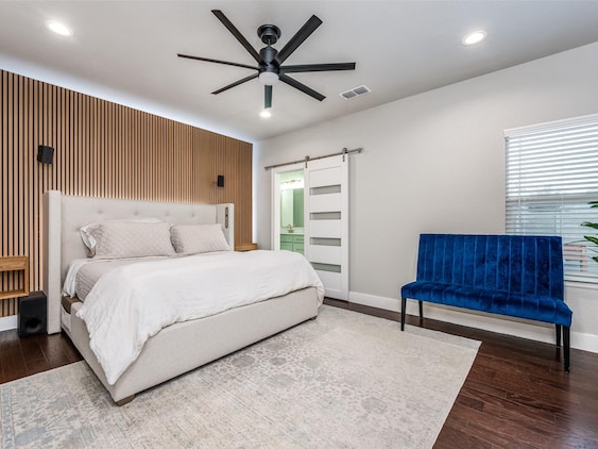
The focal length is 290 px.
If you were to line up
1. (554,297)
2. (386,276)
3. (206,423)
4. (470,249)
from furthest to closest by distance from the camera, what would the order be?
(386,276) > (470,249) > (554,297) > (206,423)

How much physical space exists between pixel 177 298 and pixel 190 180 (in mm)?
2934

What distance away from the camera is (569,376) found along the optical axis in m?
2.22

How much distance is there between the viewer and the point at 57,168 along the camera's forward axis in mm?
3279

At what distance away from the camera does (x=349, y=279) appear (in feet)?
14.1

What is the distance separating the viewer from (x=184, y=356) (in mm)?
2066

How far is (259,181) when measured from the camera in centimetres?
558

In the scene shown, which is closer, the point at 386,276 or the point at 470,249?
the point at 470,249

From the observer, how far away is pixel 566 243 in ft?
9.17

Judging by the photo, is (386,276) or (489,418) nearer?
(489,418)

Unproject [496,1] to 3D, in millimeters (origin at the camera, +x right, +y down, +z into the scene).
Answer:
(1441, -1625, 2131)

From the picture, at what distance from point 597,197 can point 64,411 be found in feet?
14.5

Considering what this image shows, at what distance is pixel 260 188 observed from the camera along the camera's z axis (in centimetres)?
556

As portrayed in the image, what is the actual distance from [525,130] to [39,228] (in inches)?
207

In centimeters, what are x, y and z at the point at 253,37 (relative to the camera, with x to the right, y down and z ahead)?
(-40, -164, 254)

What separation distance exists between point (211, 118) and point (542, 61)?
4.05m

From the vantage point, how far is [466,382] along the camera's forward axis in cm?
211

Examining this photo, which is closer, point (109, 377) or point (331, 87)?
point (109, 377)

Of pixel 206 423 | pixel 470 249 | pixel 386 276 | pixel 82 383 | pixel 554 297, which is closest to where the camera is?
pixel 206 423

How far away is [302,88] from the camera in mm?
2653

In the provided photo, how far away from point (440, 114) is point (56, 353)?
4.63m

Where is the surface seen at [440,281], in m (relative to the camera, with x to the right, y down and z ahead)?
(1.55, 0.62, 3.19)

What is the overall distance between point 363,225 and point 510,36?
8.08 feet
